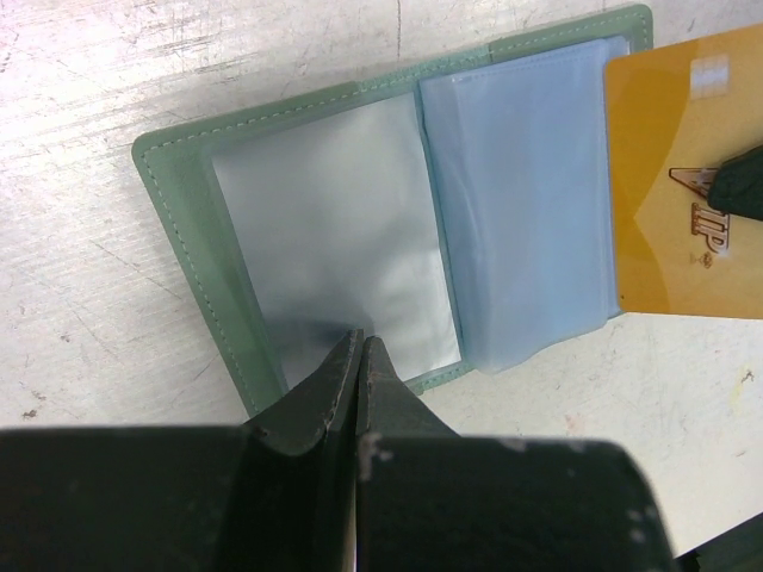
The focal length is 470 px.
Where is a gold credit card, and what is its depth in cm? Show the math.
Pixel: (682, 179)
Edge pixels: (684, 43), (684, 314)
Size in pixels = 314 − 43 = 271 px
Real size ≈ 8.1 cm
Depth = focal length × real size ÷ size in pixels = 470 × 8.1 ÷ 271 = 14.0 cm
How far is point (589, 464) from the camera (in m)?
0.03
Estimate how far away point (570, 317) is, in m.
0.16
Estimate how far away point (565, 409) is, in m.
0.20
